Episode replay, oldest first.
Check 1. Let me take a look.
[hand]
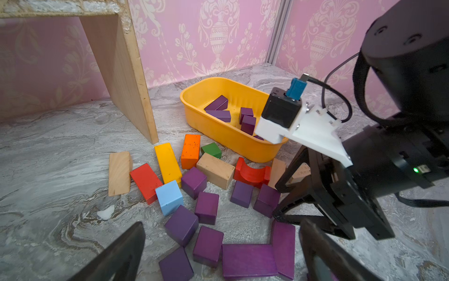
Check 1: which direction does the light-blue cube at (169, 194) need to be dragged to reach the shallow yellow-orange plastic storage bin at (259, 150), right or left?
right

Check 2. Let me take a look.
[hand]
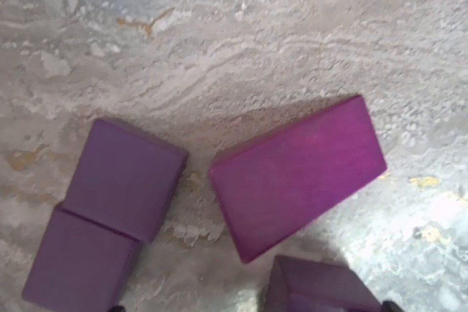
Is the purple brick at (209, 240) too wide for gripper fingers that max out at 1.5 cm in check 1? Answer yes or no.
yes

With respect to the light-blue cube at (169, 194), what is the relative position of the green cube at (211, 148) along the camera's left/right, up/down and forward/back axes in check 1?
right by 5.2 cm, up by 5.4 cm and forward by 8.8 cm

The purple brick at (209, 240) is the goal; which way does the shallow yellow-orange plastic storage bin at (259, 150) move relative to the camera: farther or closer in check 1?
closer

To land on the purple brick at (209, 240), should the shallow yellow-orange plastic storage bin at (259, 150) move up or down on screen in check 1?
down

